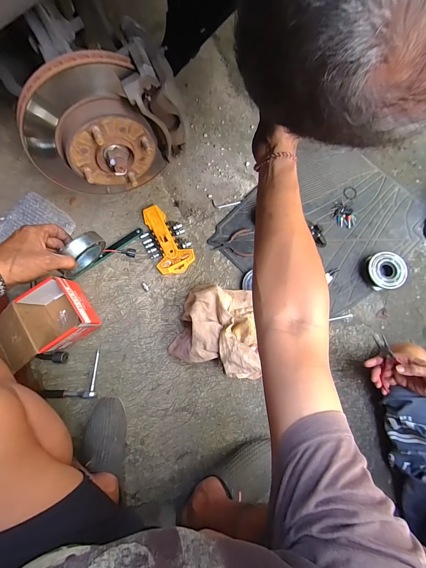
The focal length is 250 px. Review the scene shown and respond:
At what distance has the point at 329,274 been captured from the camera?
0.710 metres

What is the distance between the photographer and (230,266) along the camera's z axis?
728mm

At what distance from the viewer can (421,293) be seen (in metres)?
0.727

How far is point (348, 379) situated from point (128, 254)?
2.128 feet

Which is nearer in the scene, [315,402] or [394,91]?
[394,91]

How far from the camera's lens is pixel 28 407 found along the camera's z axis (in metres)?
0.355

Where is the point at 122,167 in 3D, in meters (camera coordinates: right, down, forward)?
(-0.158, -0.202, 0.430)

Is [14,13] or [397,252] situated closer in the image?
[14,13]

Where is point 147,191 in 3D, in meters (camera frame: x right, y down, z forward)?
(-0.204, -0.286, 0.767)

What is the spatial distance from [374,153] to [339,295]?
50.2 cm

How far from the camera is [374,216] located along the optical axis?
0.766 m

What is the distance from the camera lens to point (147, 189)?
767mm

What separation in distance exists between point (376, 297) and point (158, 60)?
2.470ft

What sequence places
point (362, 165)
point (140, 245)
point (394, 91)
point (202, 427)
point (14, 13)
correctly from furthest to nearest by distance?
point (362, 165) → point (140, 245) → point (202, 427) → point (14, 13) → point (394, 91)

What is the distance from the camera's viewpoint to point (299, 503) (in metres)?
0.194

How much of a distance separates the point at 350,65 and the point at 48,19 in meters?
0.444

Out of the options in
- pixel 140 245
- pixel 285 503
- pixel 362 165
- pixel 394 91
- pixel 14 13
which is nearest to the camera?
pixel 394 91

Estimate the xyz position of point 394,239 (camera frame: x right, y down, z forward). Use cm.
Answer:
(55.3, -13.6, 75.1)

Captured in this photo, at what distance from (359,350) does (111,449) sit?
67.3cm

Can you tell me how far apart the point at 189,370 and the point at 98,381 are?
239mm

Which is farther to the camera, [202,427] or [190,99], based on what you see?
[190,99]

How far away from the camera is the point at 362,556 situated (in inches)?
6.34

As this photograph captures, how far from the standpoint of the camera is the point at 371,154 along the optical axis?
0.819 metres
